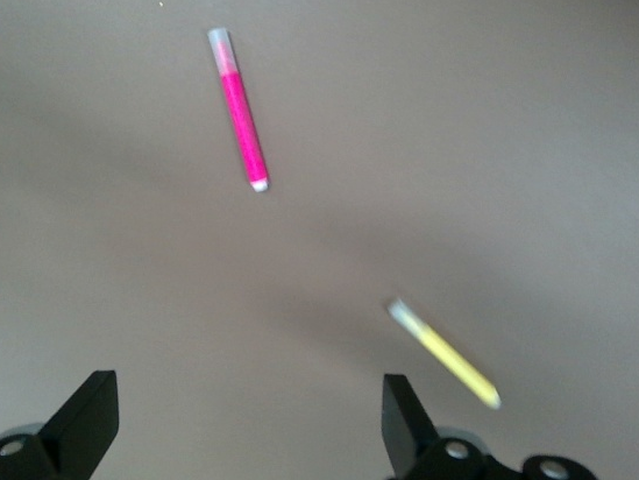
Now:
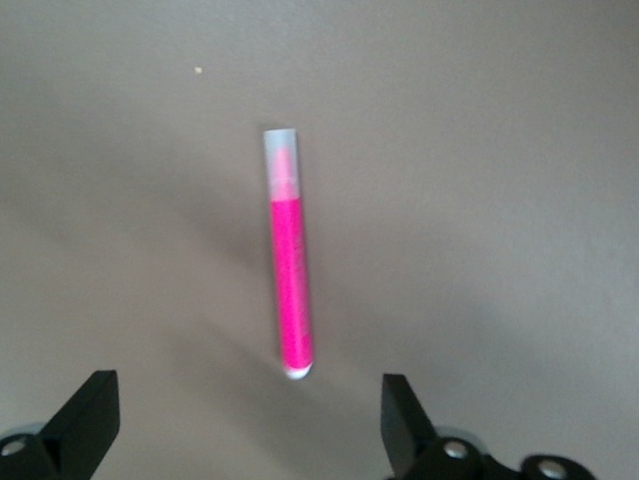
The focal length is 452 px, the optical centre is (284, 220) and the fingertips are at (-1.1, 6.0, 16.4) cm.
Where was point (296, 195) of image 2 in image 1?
[235, 71]
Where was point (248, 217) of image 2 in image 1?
[210, 92]
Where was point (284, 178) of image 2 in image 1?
[224, 60]
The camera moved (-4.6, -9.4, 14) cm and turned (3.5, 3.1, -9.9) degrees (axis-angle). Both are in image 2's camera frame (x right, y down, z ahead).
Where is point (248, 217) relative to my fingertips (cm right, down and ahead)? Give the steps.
Same point in image 1: (210, 92)
Lens distortion: small
Corrected for the turn = (210, 92) rotated by (-3.5, -3.1, 9.9) degrees = (207, 107)
Shift in y = 107 - 217 = -110 px
Pixels from centre = 107 - 220 = -113 px
Depth = (focal length * move down - pixels from centre * move ahead) / shift = (452 * (-9.4) - (-113) * 14) / (-110) = (-4248.8 - (-1582)) / (-110) = -2666.8 / (-110) = 24.2 cm
Right of the camera = (x - centre x) * depth / focal length = (248 - 284) * 24.2 / 452 = -1.9 cm
Down from the camera = (y - centre y) * depth / focal length = (217 - 220) * 24.2 / 452 = -0.2 cm
Offset = (right, down, depth) - fingertips = (-1.9, -0.2, 24.2) - (-1.1, 6.0, 16.4) = (-0.8, -6.2, 7.8) cm
Is that point where the fingertips would close? no
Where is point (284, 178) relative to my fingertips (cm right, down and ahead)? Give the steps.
Same point in image 1: (224, 60)
Lens distortion: small
Corrected for the turn = (224, 60) rotated by (-3.5, -3.1, 9.9) degrees = (226, 79)
Shift in y = 79 - 178 = -99 px
Pixels from centre = 79 - 220 = -141 px
Depth = (focal length * move down - pixels from centre * move ahead) / shift = (452 * (-9.4) - (-141) * 14) / (-99) = (-4248.8 - (-1974)) / (-99) = -2274.8 / (-99) = 23.0 cm
Right of the camera = (x - centre x) * depth / focal length = (284 - 284) * 23.0 / 452 = 0.0 cm
Down from the camera = (y - centre y) * depth / focal length = (178 - 220) * 23.0 / 452 = -2.1 cm
Offset = (right, down, depth) - fingertips = (0.0, -2.1, 23.0) - (-1.1, 6.0, 16.4) = (1.1, -8.1, 6.6) cm
Is that point where the fingertips would close? no
